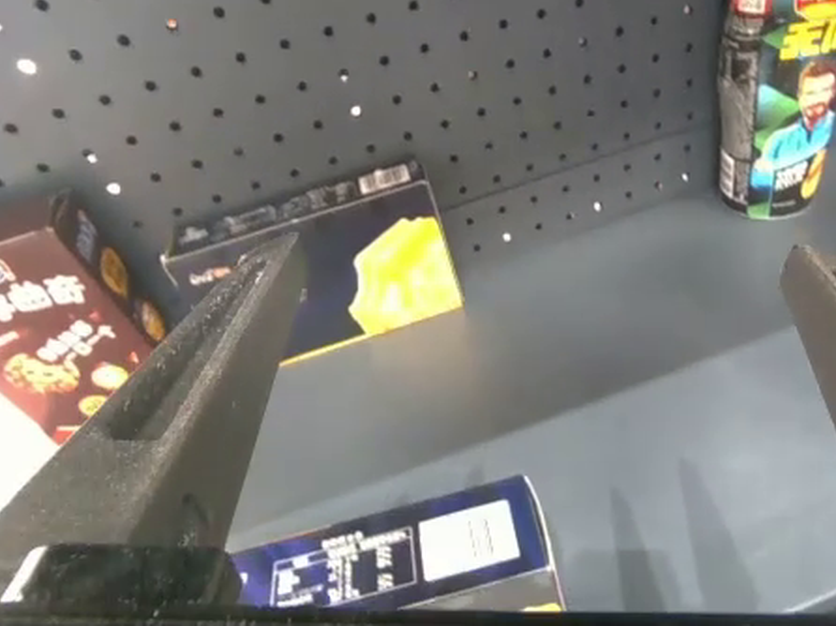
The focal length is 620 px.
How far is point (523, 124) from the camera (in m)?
0.408
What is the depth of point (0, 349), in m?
0.350
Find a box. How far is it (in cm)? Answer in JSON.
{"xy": [364, 220], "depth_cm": 37.0}
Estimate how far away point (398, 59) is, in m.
0.357
